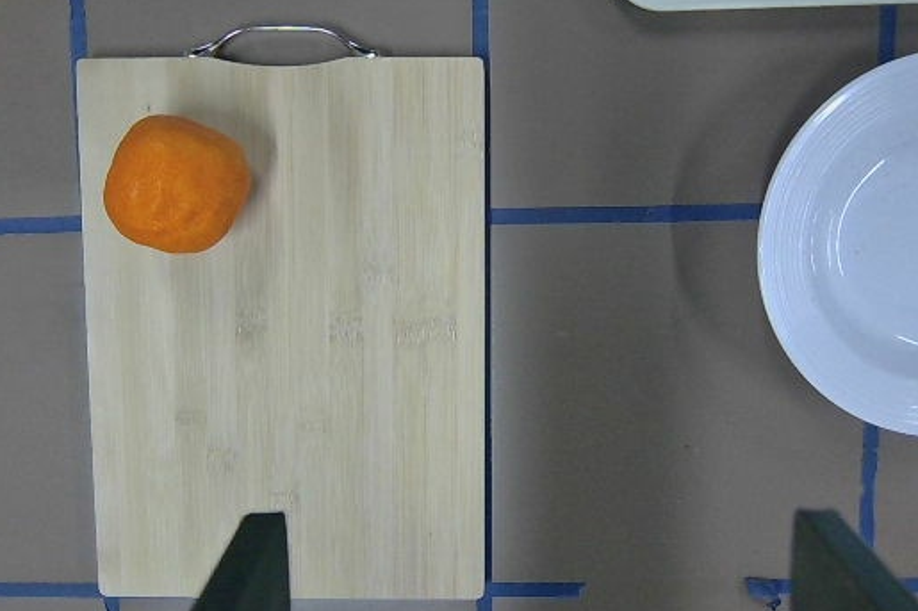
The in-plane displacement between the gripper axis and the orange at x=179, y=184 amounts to 0.16m to the left and 0.05m up.
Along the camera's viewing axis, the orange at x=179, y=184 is 0.42m out.
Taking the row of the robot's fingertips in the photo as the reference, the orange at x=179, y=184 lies above it.
